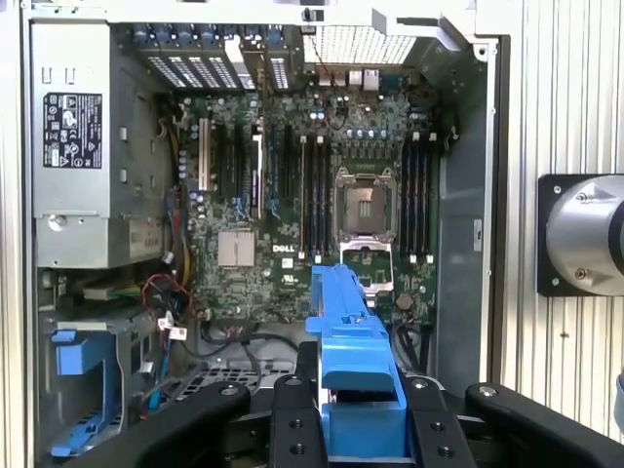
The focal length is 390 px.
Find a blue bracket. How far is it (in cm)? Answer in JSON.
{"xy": [365, 429], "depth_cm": 10.0}
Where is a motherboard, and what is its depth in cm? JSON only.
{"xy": [317, 175], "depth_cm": 48.1}
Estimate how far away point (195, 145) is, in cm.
47.8
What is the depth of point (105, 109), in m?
0.333
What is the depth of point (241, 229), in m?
0.483
